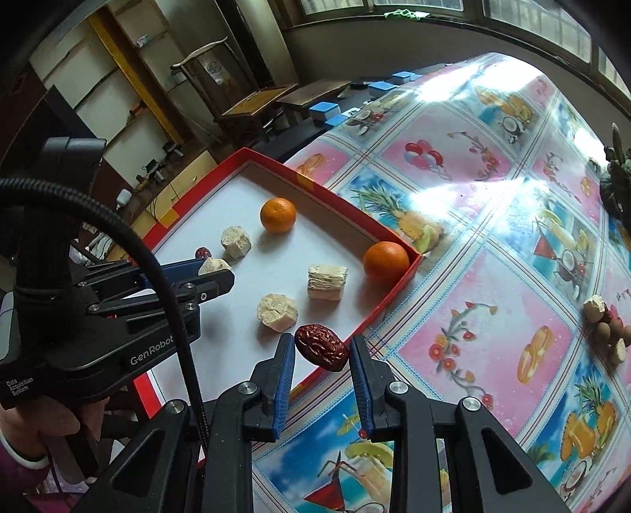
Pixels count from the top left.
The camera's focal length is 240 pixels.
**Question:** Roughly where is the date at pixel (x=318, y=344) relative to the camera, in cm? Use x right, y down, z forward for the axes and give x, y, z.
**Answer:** (0.1, 3.2, 11.7)

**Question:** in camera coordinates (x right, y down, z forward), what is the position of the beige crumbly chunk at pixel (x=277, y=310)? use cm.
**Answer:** (-3.1, 2.3, 18.1)

